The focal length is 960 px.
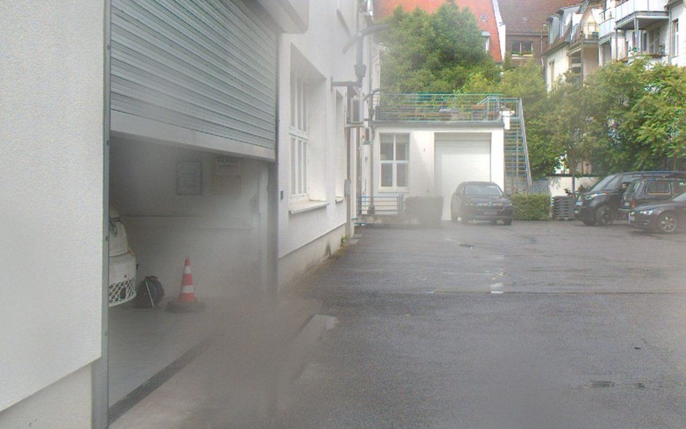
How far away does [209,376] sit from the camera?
7632 millimetres

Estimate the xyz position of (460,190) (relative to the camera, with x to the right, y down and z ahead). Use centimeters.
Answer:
(509, -99, 4141)

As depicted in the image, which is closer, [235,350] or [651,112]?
[235,350]

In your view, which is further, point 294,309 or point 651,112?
point 651,112

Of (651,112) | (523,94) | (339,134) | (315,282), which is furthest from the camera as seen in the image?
(523,94)

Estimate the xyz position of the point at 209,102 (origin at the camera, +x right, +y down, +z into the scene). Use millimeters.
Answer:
(-1072, -859, 7819)

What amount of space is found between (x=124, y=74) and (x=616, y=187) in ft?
101

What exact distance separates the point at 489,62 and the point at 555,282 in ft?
193

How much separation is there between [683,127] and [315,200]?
3131 cm

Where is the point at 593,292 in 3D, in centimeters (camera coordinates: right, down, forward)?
(318, 95, 1202)

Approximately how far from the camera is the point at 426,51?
70933 mm

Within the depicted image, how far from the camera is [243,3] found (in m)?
9.24

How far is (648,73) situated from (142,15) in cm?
4357

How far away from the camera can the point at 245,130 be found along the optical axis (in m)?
9.48

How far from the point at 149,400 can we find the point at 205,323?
476 centimetres

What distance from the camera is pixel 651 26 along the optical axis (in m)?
56.5

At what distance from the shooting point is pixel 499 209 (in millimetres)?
33712

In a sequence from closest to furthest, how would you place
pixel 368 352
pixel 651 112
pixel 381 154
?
1. pixel 368 352
2. pixel 381 154
3. pixel 651 112

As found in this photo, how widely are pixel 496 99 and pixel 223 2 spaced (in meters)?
41.3

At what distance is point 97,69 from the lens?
16.9 ft

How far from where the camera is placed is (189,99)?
7.21 metres

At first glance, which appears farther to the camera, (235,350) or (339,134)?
(339,134)

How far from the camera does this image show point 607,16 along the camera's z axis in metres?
64.5
